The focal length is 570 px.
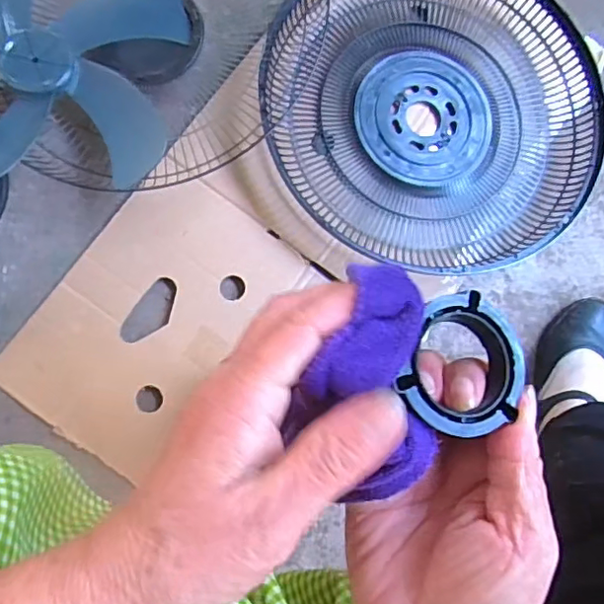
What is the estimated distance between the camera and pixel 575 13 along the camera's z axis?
2.591ft

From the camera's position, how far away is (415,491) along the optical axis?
0.793ft

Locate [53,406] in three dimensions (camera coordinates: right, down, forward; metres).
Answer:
(-0.252, 0.105, 0.577)

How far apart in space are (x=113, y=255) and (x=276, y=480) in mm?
489

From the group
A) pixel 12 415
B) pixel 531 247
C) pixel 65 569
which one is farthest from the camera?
pixel 531 247

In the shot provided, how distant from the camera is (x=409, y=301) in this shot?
0.214 meters

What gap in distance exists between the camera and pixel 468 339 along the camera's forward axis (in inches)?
27.20

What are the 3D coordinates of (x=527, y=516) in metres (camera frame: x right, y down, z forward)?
(0.081, 0.077, 0.211)

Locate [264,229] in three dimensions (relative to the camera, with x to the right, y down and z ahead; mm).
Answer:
(-44, -84, 662)

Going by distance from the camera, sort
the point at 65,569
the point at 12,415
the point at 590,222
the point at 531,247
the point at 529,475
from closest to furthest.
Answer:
the point at 65,569
the point at 529,475
the point at 12,415
the point at 531,247
the point at 590,222

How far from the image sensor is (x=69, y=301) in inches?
23.52

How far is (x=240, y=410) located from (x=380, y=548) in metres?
0.095

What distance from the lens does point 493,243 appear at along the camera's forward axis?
2.253 feet

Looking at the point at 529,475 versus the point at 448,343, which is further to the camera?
the point at 448,343

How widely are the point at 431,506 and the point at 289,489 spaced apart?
0.083m

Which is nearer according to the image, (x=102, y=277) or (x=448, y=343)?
(x=102, y=277)

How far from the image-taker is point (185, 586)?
0.594 feet

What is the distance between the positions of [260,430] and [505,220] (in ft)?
1.917

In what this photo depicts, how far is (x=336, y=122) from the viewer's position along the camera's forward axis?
0.686m

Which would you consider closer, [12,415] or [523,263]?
[12,415]

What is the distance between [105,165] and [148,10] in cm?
18.7

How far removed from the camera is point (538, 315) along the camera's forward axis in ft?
2.357

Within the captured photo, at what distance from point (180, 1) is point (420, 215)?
0.372 metres
